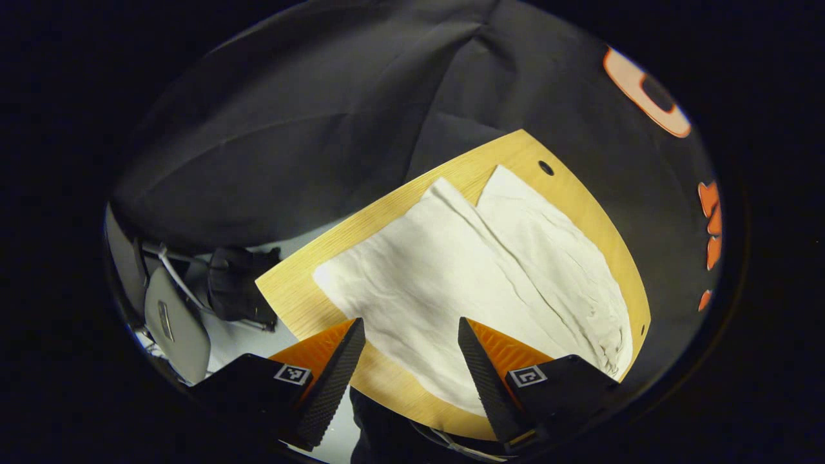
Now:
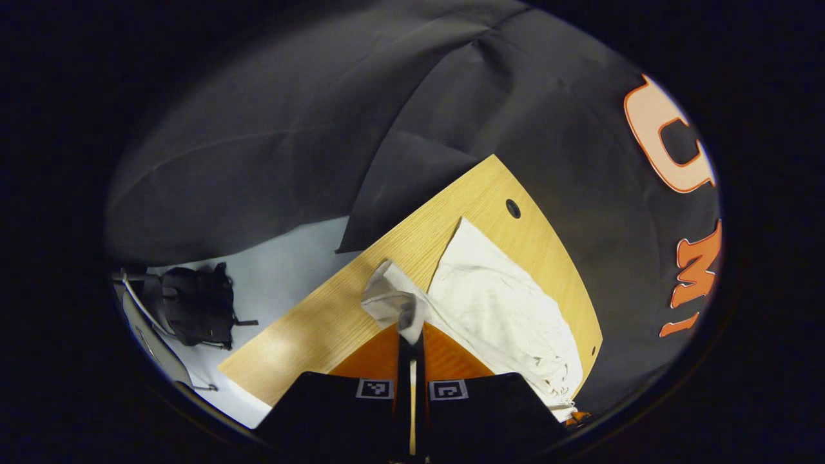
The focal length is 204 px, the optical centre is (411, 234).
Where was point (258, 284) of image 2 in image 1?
hidden
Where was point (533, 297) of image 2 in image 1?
[576, 240]
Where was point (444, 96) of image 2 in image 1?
[467, 82]
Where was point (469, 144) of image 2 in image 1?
[497, 119]
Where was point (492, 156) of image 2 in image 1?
[521, 130]
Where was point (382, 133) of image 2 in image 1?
[424, 118]
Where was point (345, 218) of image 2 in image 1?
hidden
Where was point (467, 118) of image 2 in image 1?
[491, 98]
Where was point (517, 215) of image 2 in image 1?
[550, 173]
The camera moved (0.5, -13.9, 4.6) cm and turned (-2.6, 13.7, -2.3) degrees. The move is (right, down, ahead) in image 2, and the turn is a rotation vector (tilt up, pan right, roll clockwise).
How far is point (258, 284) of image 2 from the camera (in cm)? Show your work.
In image 1: hidden, so can't triangulate
Depth by eye ≈ 68.9 cm
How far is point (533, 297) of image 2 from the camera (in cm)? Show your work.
In image 1: (576, 240)
Lens distortion: too large to triangulate
Depth by eye ≈ 35.3 cm
